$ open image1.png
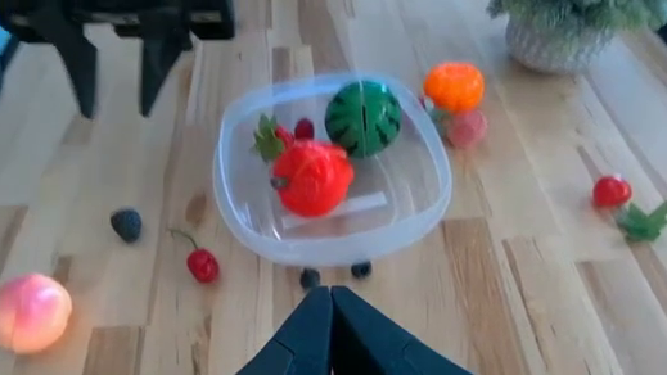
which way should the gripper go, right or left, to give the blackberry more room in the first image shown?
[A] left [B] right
[B]
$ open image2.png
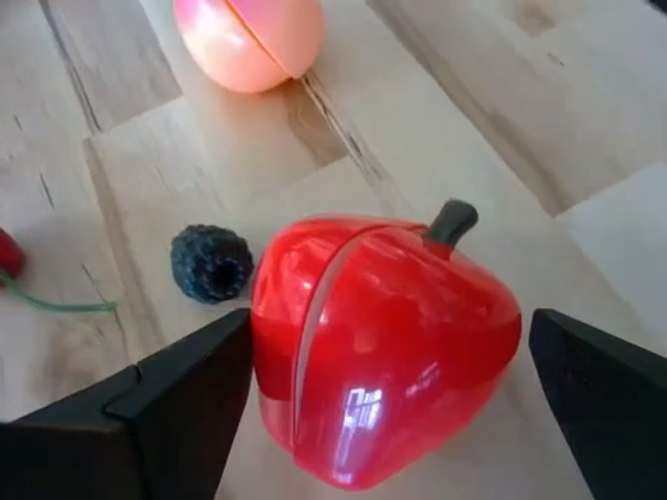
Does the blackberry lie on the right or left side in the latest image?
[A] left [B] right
[A]
